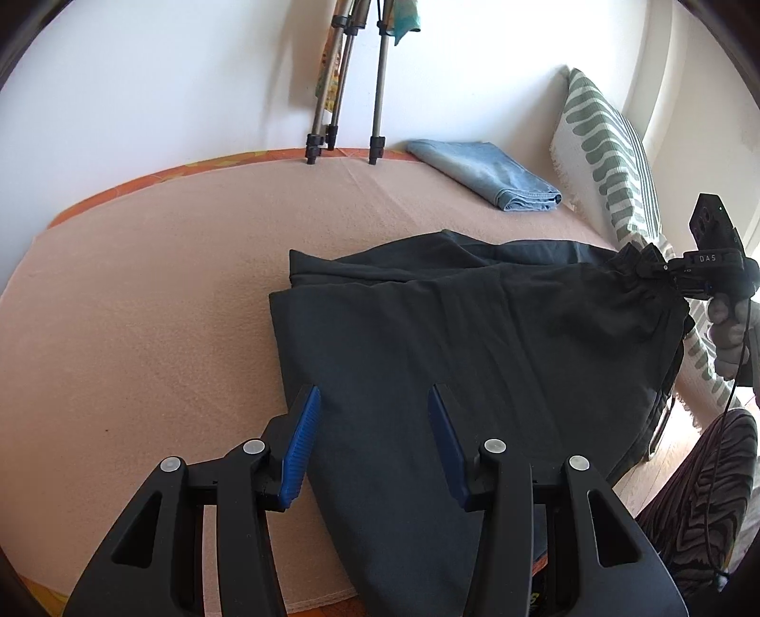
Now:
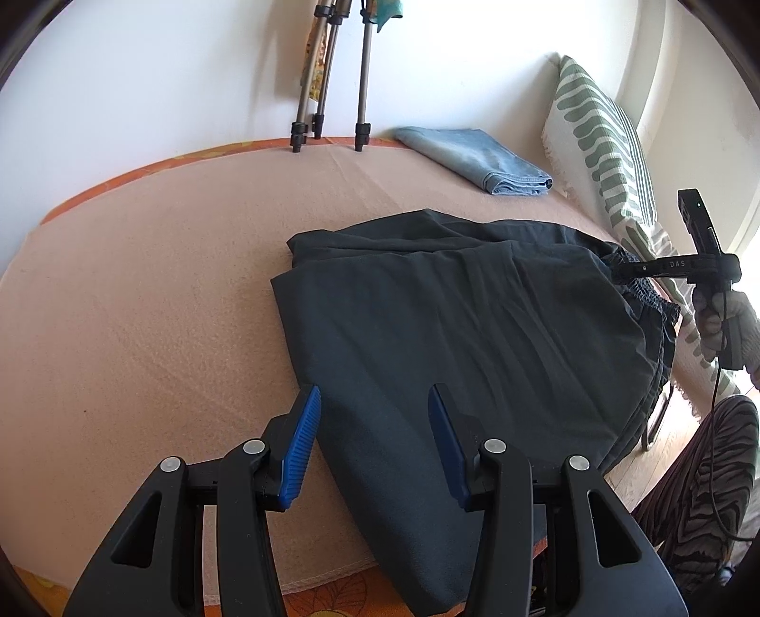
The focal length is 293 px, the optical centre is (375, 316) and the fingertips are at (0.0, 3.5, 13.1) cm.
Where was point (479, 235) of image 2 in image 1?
[496, 257]
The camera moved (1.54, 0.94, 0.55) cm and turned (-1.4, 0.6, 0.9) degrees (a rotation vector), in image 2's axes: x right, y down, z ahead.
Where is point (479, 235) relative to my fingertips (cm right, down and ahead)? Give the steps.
Match in image 1: (496, 257)
Lens distortion: too large to triangulate
Estimated depth: about 25.1 cm
Right of the camera: about 9.6 cm
Down from the camera: about -7.5 cm
From the fingertips = (right, down, depth) - fingertips = (9.6, -7.5, 25.1) - (0.0, 3.5, 13.1) = (9.6, -11.0, 12.0) cm
Between the fingers? no
